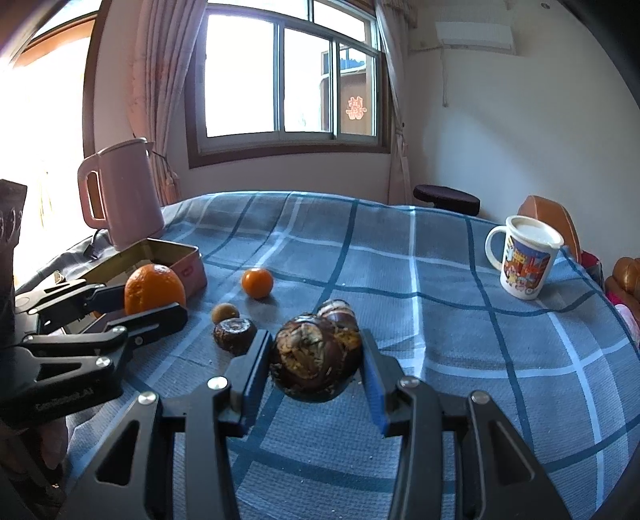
What is the depth separation between the dark mangosteen at (313, 361) and the dark half fruit at (234, 335), the farther of the two? Report lengths in centimeters. Don't use digits. -> ten centimetres
Depth reading at the tan longan-like fruit at (225, 313)? Report lengths in centimeters. Don't use digits. -> twenty-two centimetres
How far do you reckon the spot at pixel (403, 203) is from the dark half fruit at (234, 335)? Report lengths in centimeters. Don't use digits. -> two hundred forty-five centimetres
I need to know if the spot at pixel (432, 207) is closer than 500 centimetres to the camera. (Y/N) -> Y
Farther one, the small mandarin at (257, 282) or the spot at pixel (291, 447)? -> the small mandarin at (257, 282)
What's the camera-distance offset of the spot at pixel (464, 238) beyond the spot at pixel (363, 310)? Report lengths in centimeters. Don't use digits. -> nine centimetres
Can you measure the tan longan-like fruit at (225, 313) to the dark mangosteen at (313, 361)? Report lengths in centimeters. Don't use digits. -> fifteen centimetres
